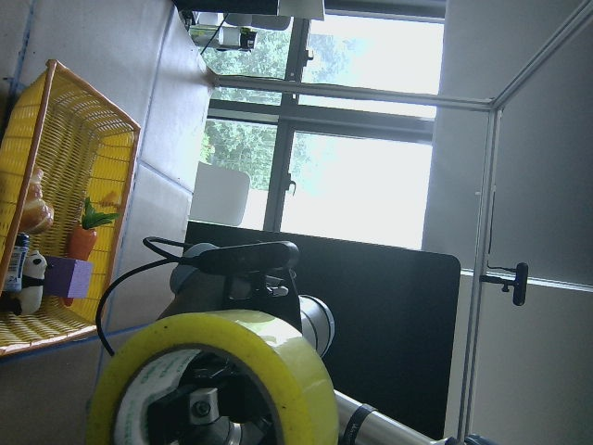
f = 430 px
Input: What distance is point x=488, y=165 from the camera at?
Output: 128.5cm
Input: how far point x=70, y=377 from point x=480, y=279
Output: 103.2cm
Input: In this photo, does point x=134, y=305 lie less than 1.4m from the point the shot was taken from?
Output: yes
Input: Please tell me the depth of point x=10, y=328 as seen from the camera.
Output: 60.1cm
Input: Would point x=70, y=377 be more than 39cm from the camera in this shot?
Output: yes
